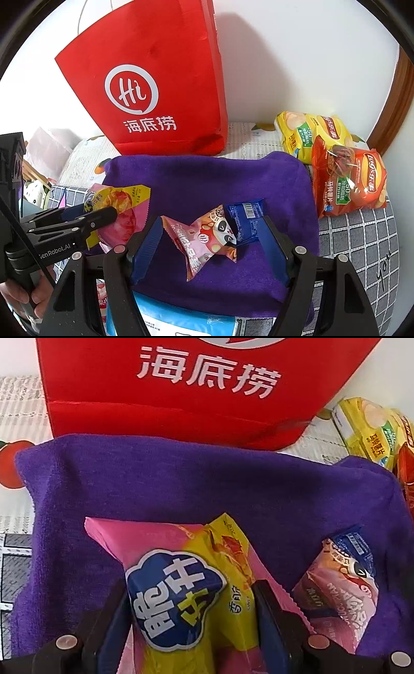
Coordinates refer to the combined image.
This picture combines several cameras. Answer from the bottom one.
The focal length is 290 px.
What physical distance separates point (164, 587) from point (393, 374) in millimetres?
452

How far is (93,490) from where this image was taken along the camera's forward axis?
18.6 centimetres

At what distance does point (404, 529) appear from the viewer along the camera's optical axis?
0.26m

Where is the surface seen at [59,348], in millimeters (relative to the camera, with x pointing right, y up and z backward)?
(-88, 97, -141)

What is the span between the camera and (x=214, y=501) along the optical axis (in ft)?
0.73

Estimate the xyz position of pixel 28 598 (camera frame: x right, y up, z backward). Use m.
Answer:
(-0.099, -0.051, -0.134)

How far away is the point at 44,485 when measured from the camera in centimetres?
16.5

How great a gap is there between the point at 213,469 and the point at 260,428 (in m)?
0.06

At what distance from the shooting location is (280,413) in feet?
0.73

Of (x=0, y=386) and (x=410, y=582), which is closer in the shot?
(x=410, y=582)

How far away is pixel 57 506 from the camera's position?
0.16 m

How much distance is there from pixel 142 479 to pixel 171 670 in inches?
5.45

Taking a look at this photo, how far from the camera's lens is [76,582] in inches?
6.27

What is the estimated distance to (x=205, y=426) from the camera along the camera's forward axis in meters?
0.22

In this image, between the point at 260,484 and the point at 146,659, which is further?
the point at 260,484

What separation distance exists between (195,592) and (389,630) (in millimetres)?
249

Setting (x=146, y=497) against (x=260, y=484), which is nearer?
(x=146, y=497)
